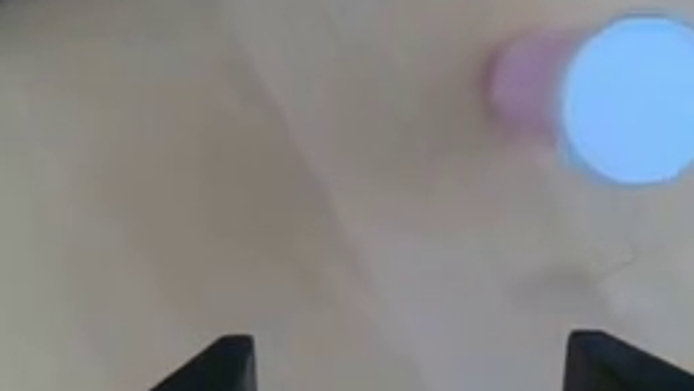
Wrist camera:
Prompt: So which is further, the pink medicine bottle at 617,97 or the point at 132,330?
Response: The point at 132,330.

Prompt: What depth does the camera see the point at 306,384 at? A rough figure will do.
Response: 207 mm.

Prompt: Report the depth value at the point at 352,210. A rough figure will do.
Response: 201 mm.

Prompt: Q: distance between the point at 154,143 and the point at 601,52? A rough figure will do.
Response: 103 mm.

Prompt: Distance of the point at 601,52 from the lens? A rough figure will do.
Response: 135 mm.

